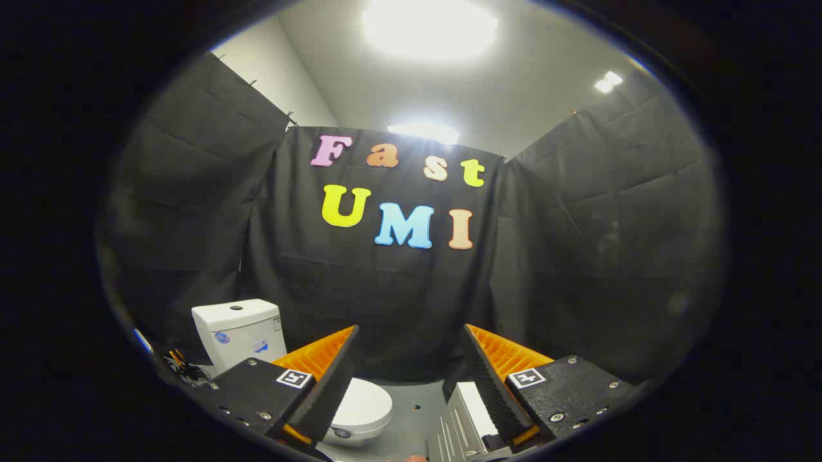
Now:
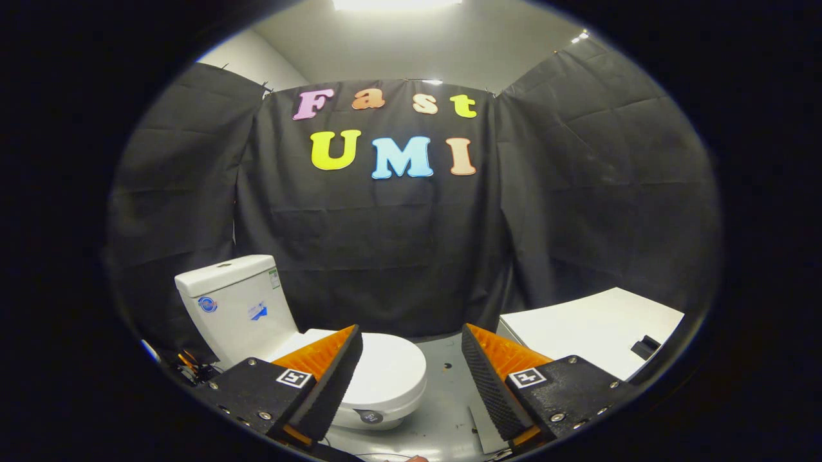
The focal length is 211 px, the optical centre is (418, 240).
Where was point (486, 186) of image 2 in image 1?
[479, 260]
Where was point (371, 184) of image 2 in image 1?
[372, 248]
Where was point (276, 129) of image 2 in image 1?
[293, 170]
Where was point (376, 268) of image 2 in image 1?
[366, 324]
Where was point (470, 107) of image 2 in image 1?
[478, 174]
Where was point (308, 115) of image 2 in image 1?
[325, 163]
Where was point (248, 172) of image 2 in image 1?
[261, 210]
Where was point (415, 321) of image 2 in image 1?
[396, 369]
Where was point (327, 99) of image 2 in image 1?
[344, 148]
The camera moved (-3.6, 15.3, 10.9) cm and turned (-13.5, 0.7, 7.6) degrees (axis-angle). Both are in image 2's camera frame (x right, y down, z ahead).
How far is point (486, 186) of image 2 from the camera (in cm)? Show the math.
Same point in image 1: (479, 260)
Lens distortion: too large to triangulate
Estimated depth ≈ 123.2 cm
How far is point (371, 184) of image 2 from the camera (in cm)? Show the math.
Same point in image 1: (372, 248)
Lens distortion: too large to triangulate
Estimated depth ≈ 116.1 cm
